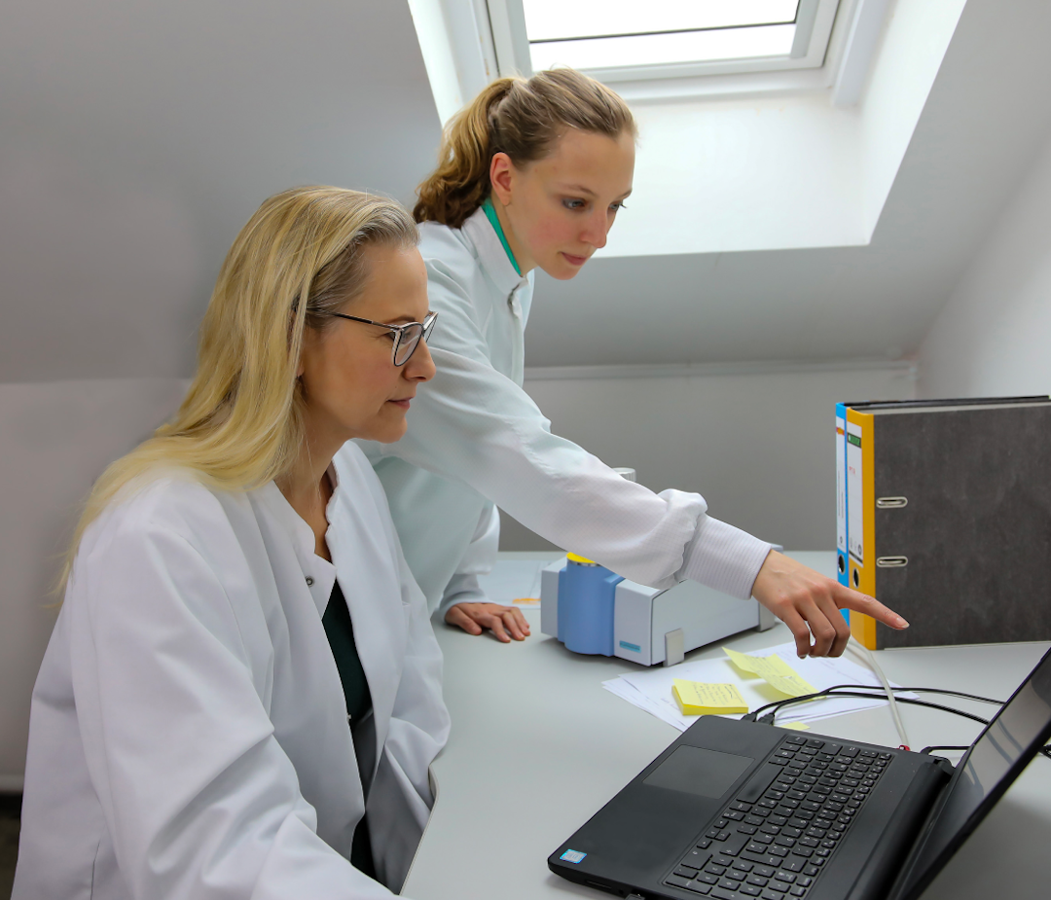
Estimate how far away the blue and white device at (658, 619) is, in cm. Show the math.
Edges: (541, 589), (774, 624)
True size ~ 34.3 cm
Apparent size = sqrt((774 - 541)**2 + (624 - 589)**2) = 236 px
Focal length ~ 830 px
Distance from the camera = focal length * true size / apparent size = 830 * 34.3 / 236 = 120.6 cm
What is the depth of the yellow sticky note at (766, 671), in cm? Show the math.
Edges: (724, 647), (807, 694)
True size ~ 12.8 cm
Apparent size = sqrt((807 - 724)**2 + (694 - 647)**2) = 95 px
Distance from the camera = focal length * true size / apparent size = 830 * 12.8 / 95 = 111.8 cm
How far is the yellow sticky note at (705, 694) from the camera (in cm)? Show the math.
Edges: (674, 696), (746, 703)
True size ~ 9.0 cm
Apparent size = sqrt((746 - 674)**2 + (703 - 696)**2) = 72 px
Distance from the camera = focal length * true size / apparent size = 830 * 9.0 / 72 = 103.8 cm
